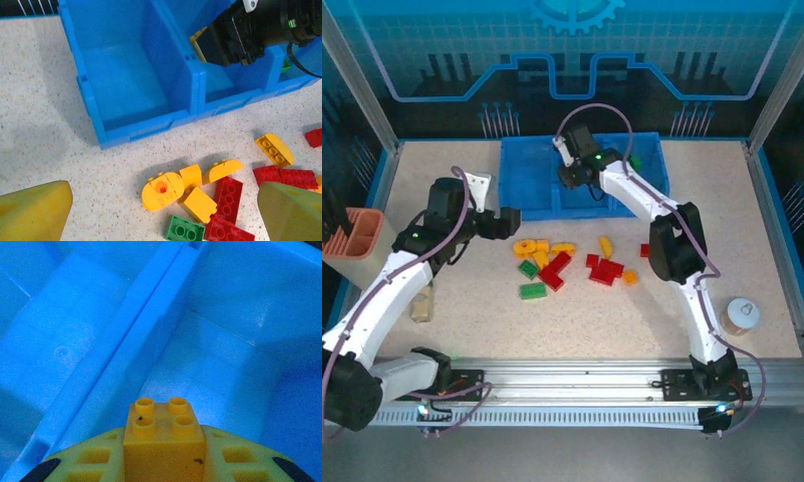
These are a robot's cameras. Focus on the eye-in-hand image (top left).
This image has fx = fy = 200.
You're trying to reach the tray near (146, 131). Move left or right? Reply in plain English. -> Compared with the jaws, the tray near (146, 131) is off to the left.
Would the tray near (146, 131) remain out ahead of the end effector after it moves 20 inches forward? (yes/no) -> no
